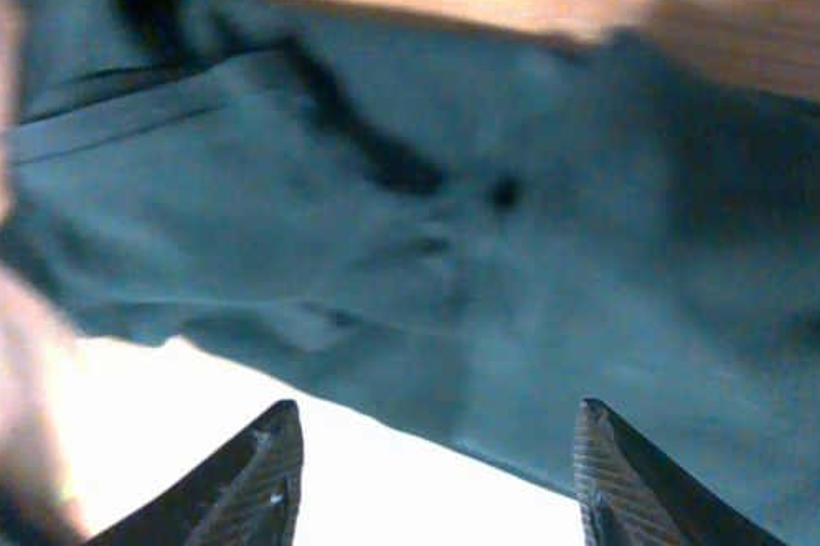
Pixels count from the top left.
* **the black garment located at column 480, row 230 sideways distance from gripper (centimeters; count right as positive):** 1.5
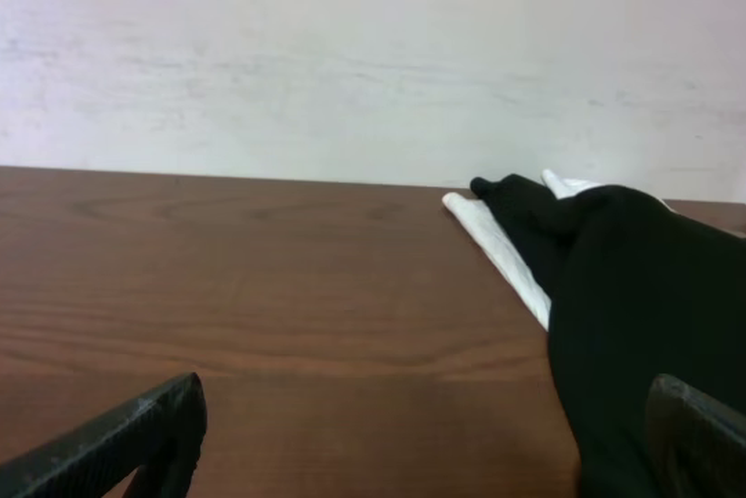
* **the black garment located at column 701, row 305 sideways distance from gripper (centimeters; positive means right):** 23.1
